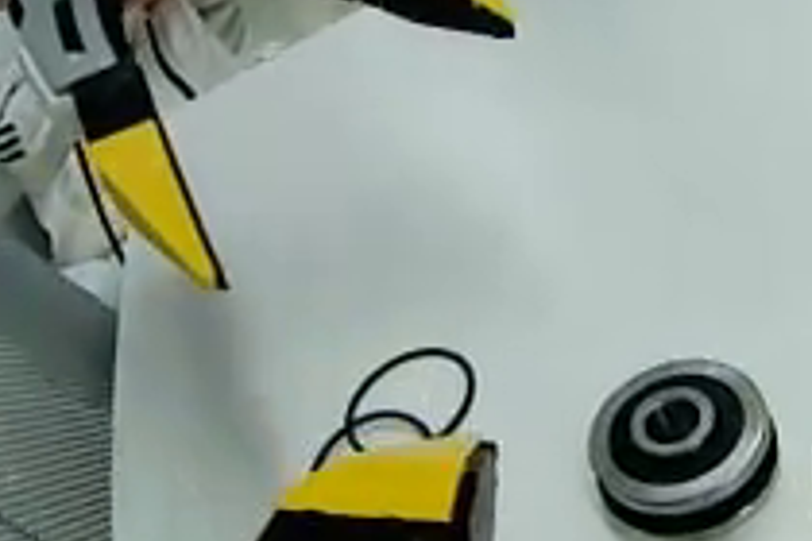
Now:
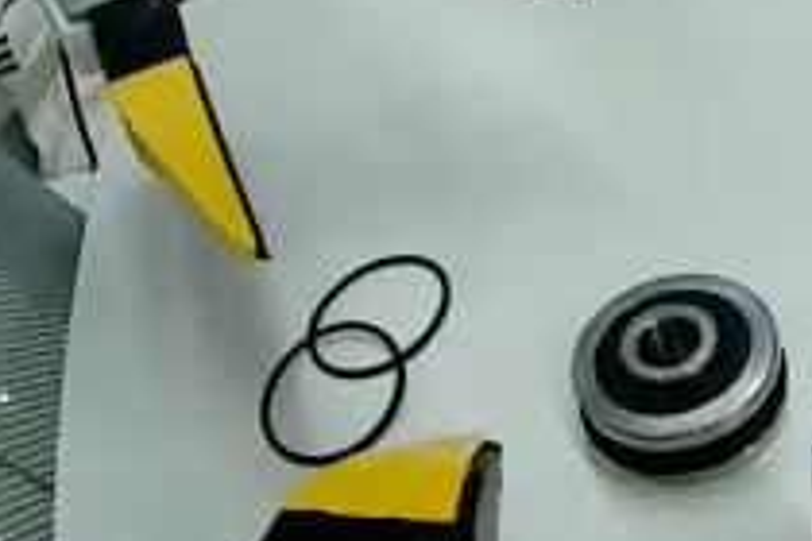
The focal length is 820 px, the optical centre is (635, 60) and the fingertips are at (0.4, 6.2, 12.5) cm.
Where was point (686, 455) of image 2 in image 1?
[691, 517]
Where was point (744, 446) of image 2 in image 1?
[742, 507]
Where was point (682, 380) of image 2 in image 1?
[685, 453]
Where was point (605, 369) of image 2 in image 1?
[617, 446]
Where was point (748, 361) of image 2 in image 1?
[742, 434]
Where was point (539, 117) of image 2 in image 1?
[541, 206]
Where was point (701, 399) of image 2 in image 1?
[703, 469]
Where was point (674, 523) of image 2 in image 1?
out of view
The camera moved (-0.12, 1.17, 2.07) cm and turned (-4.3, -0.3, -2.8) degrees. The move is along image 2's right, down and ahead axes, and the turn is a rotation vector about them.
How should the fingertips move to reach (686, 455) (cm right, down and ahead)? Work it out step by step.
In image 1: (691, 517)
Lens distortion: large, but it mostly cancels out here
With the camera's turn undone = (691, 517) rotated by (4.3, 0.3, 2.8) degrees = (673, 442)
Disparity in x = 673 - 686 = -13 px
Pixels from centre = 673 - 635 = 38 px
Depth = (focal length × move right - pixels from centre × move ahead) / disparity = (820 × (-0.12) - 38 × 2.07) / (-13) = (-98.4 - 78.66) / (-13) = -177.06 / (-13) = 13.6 cm
Right of the camera ≈ 0.9 cm
Down from the camera ≈ 7.1 cm
From the fingertips = (right, down, depth) - fingertips = (0.9, 7.1, 13.6) - (0.4, 6.2, 12.5) = (0.5, 0.9, 1.1) cm
Would closing now pinch that exact spot? maybe
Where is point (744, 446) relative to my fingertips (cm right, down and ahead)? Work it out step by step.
In image 1: (742, 507)
Lens distortion: large, but it mostly cancels out here
With the camera's turn undone = (742, 507) rotated by (4.3, 0.3, 2.8) degrees = (723, 435)
Disparity in x = 723 - 744 = -21 px
Pixels from centre = 723 - 635 = 88 px
Depth = (focal length × move right - pixels from centre × move ahead) / disparity = (820 × (-0.12) - 88 × 2.07) / (-21) = (-98.4 - 182.16) / (-21) = -280.56 / (-21) = 13.4 cm
Right of the camera ≈ 1.9 cm
Down from the camera ≈ 6.9 cm
From the fingertips = (right, down, depth) - fingertips = (1.9, 6.9, 13.4) - (0.4, 6.2, 12.5) = (1.5, 0.7, 0.9) cm
Would closing now pinch that exact spot? maybe
